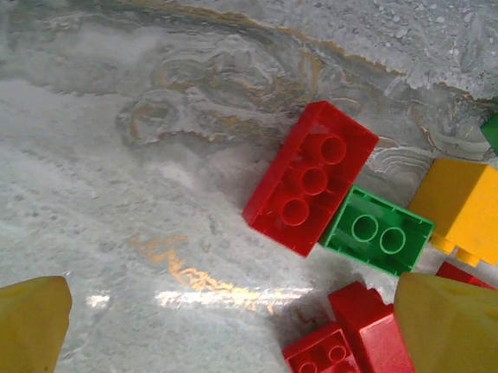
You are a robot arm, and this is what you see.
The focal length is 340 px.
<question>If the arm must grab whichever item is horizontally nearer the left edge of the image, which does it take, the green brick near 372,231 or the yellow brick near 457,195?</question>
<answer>the green brick</answer>
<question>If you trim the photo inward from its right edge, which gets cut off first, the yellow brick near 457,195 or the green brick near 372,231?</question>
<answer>the yellow brick</answer>
